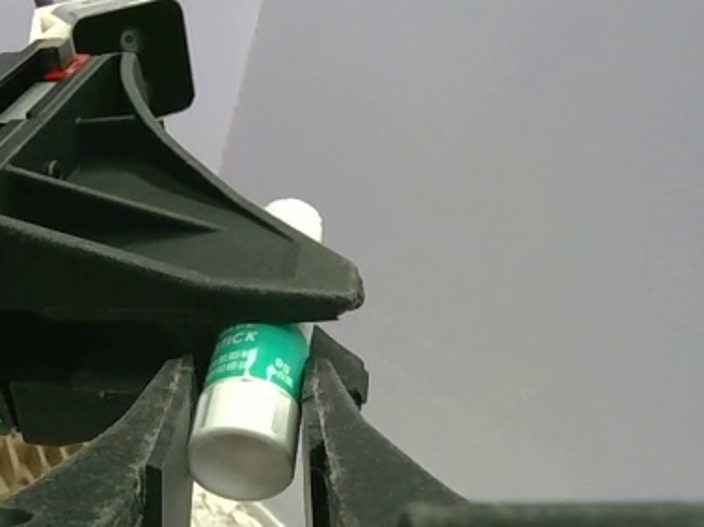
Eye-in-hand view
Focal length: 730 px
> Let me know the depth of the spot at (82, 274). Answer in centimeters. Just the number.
13.9
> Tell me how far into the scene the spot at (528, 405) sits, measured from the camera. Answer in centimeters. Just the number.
66.7
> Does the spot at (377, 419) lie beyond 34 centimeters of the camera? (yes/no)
Yes.
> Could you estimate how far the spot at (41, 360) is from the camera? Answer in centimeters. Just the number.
15.8
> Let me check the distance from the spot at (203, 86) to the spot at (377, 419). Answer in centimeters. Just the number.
43.1
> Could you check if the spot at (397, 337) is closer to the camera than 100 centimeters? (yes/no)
Yes.
